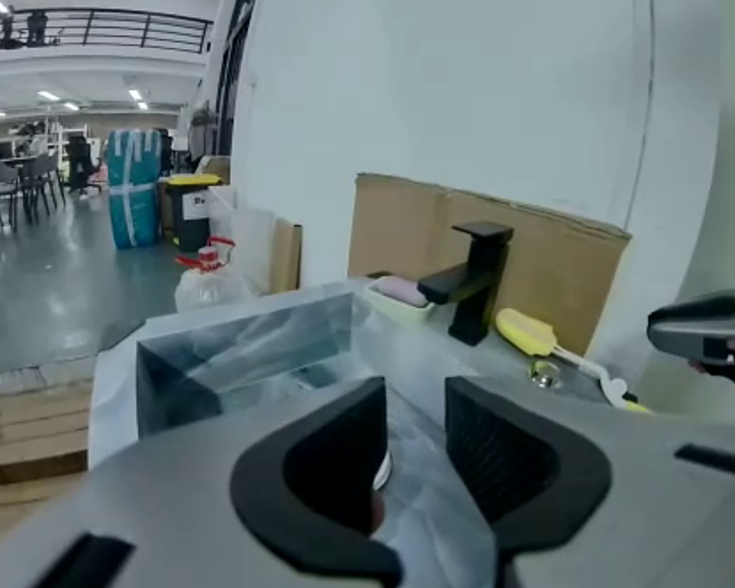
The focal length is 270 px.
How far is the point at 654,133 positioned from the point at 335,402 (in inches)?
17.00

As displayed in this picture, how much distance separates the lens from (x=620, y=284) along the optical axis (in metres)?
0.259

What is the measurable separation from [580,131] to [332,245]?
0.736m

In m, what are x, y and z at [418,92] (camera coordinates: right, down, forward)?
(0.097, -0.431, 0.466)

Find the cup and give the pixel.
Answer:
(381,473)

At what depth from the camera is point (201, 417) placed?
1.156 feet

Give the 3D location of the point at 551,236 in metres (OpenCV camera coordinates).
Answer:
(0.260, -0.076, 0.316)

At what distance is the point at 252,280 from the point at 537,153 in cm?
122.1

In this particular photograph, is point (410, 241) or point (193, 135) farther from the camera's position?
point (193, 135)

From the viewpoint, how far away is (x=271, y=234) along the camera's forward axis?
3.912 feet

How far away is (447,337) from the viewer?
1.244 ft

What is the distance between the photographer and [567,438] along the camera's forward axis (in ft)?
0.191

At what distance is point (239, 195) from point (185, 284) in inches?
49.07

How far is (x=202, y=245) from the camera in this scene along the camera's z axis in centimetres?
204.1

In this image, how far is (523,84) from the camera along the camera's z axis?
297 millimetres

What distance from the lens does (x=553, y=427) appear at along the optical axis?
6.3cm

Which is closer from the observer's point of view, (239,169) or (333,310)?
(333,310)

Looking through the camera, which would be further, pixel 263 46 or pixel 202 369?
pixel 263 46
